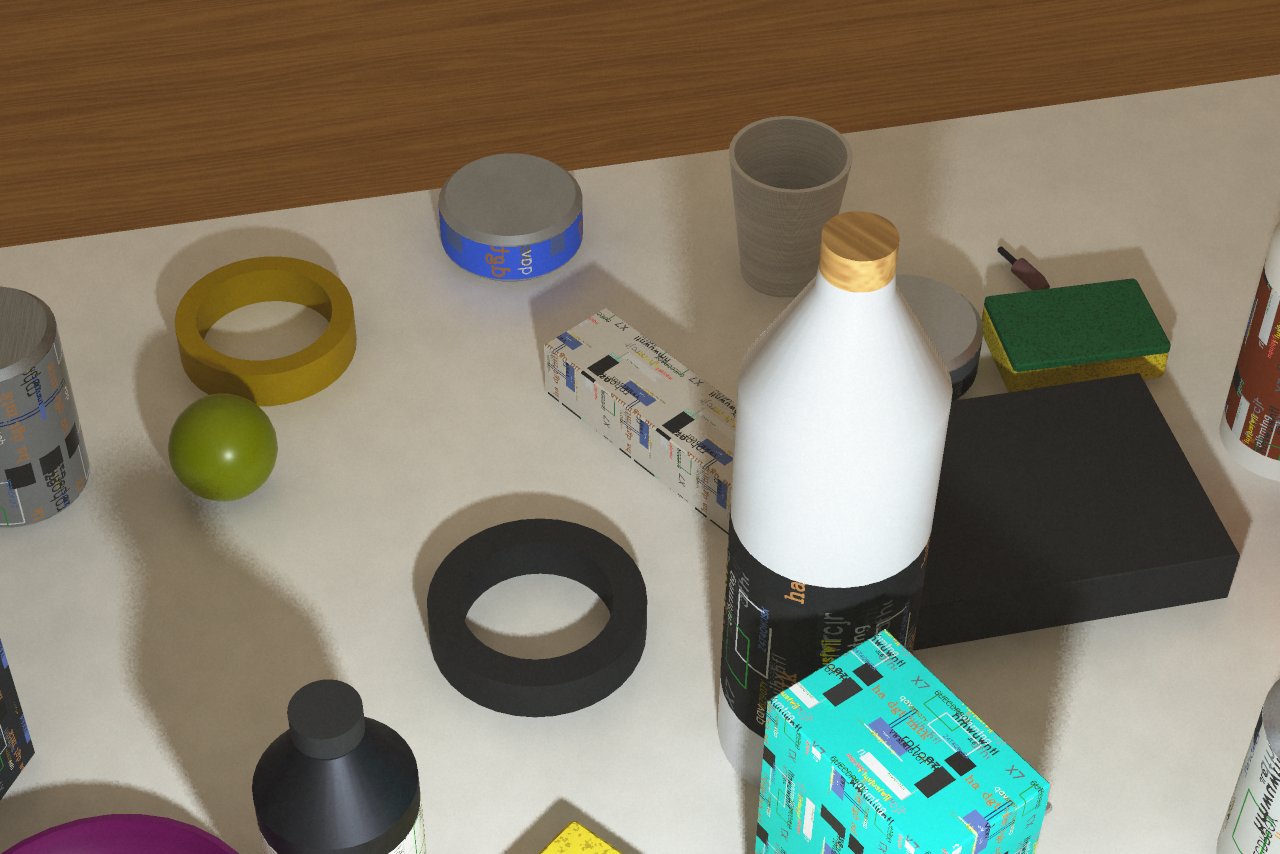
estimated depth of the box @ 1065,515: 112.7 cm
est. distance the box @ 1065,515 to the bottle @ 337,781: 42.7 cm
dist point 1262,677 to point 990,247: 34.2 cm
depth at the bottle @ 337,781: 88.6 cm
